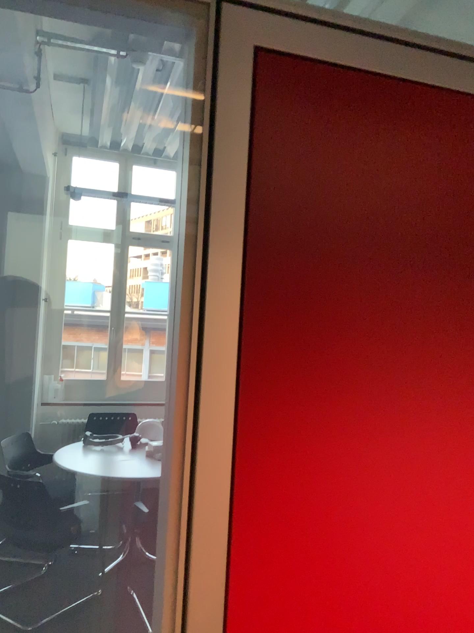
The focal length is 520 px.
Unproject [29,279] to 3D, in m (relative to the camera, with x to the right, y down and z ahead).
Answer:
(-1.92, -0.28, 4.89)

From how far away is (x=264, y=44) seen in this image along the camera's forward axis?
73cm

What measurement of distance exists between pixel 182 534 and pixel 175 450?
0.11m

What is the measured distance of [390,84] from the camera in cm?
79

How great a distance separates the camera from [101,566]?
11.7ft

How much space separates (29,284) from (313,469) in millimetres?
4645

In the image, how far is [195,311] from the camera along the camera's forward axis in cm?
69

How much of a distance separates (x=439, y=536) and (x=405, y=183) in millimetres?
541

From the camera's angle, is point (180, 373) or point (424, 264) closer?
point (180, 373)

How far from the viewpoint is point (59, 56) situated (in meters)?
3.45

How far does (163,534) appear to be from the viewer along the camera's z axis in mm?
705

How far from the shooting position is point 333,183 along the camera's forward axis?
0.75m

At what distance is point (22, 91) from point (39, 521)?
254cm

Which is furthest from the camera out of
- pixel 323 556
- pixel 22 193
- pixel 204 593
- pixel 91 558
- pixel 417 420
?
pixel 22 193

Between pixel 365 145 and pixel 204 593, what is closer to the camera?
pixel 204 593

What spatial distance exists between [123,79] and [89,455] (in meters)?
2.70

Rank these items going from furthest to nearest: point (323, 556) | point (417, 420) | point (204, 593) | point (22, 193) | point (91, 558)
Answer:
point (22, 193)
point (91, 558)
point (417, 420)
point (323, 556)
point (204, 593)

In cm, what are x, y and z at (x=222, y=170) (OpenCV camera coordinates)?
(-2, -19, 70)

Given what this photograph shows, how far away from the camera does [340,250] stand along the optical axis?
0.76 metres

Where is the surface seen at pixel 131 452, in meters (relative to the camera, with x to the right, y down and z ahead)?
(-0.78, 1.06, 3.91)

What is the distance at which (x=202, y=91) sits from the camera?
27.8 inches

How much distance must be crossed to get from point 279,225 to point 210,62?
24cm
